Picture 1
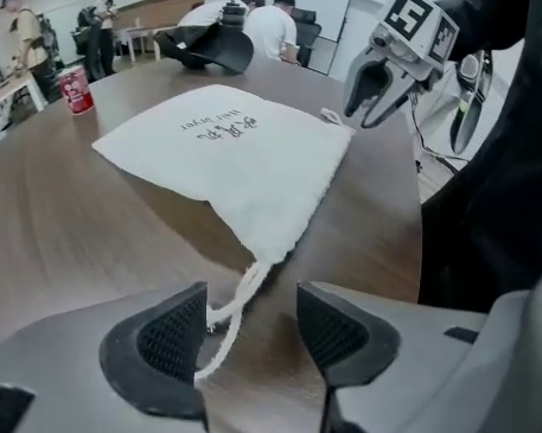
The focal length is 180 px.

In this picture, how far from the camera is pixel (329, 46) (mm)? Approximately 2023 millimeters.
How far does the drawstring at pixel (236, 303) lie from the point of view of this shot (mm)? Approximately 119 millimeters.
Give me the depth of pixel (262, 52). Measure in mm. Approximately 966 millimeters.
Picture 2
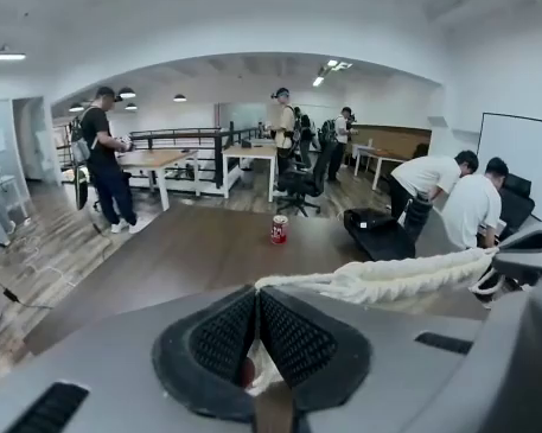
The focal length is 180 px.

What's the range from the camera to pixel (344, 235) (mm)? Approximately 695 millimeters.
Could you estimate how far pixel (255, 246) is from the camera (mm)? Approximately 608 millimeters.
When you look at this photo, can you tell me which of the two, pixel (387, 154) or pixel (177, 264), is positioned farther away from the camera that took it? Pixel (387, 154).
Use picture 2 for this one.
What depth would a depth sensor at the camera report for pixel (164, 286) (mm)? Approximately 416 millimeters.
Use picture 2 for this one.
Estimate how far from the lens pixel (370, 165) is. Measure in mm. Approximately 4713 millimeters.
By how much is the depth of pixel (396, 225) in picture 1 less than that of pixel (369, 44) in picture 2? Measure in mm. 1413 millimeters.
